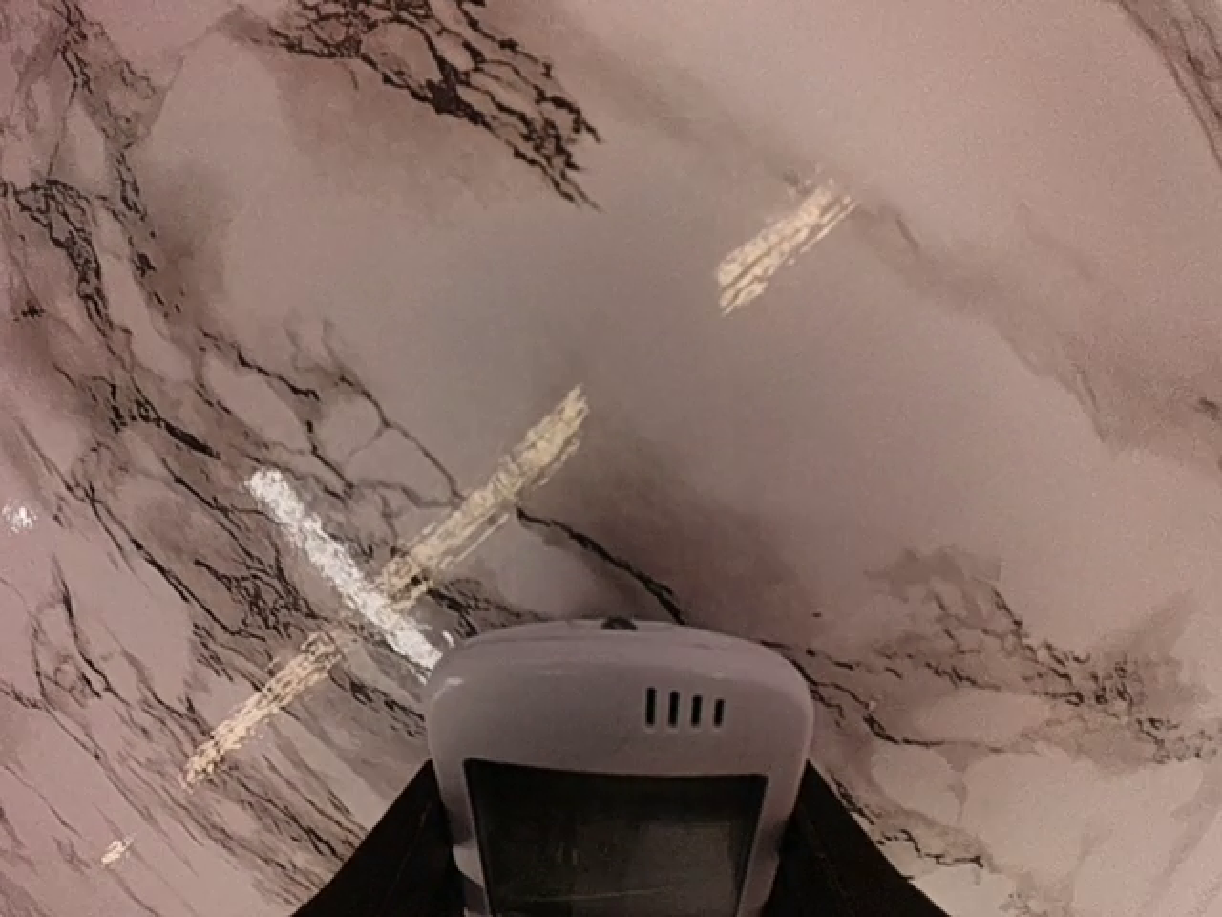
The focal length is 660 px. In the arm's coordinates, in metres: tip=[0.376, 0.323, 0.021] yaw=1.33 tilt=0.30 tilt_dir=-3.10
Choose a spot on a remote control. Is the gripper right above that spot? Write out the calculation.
Remote control: pixel (611, 736)
Going straight down, the gripper lands at: (610, 783)
Error right in the image ≈ 0.002 m
Error up in the image ≈ 0.023 m
Image right, in the arm's axes = (cos(yaw), sin(yaw)) = (cos(1.33), sin(1.33)) = (0.238, 0.971)
Image up, in the arm's axes = (-sin(yaw), cos(yaw)) = (-0.971, 0.238)
Move = error right × image right + error up × image up = 0.002 × (0.238, 0.971) + 0.023 × (-0.971, 0.238) = (-0.022, 0.007) m
Target = tip + move = (0.376, 0.323) + (-0.022, 0.007) = (0.354, 0.330) m
Length of the move = √((-0.022)² + 0.007²) = 0.023 m
Lined up (within 0.02 m)? 0.023 ≥ 0.02, so no
